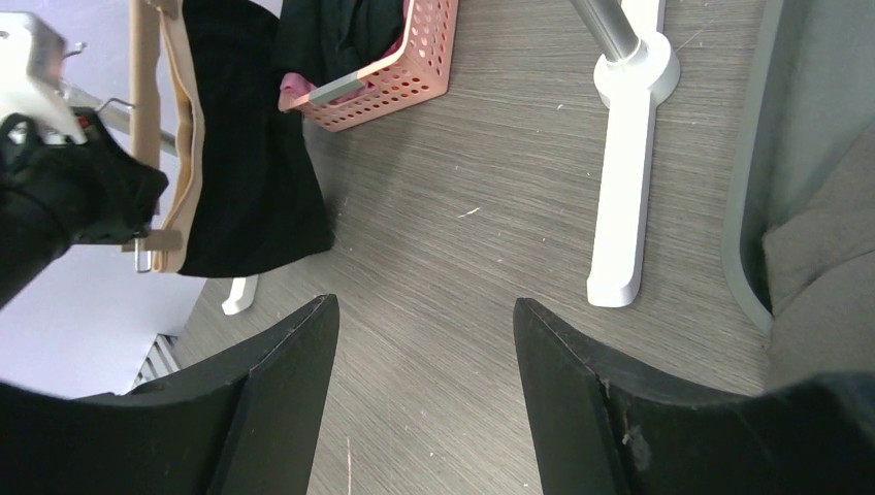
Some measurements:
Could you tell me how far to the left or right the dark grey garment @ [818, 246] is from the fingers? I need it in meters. 0.182 meters right, roughly.
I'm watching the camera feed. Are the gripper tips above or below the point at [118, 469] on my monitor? The gripper tips appear above the point at [118, 469] in the photo.
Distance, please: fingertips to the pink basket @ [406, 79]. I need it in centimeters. Around 37.9 centimeters, I'd say.
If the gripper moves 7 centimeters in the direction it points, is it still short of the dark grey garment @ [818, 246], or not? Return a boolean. false
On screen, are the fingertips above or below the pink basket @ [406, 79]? The fingertips appear below the pink basket @ [406, 79] in the picture.
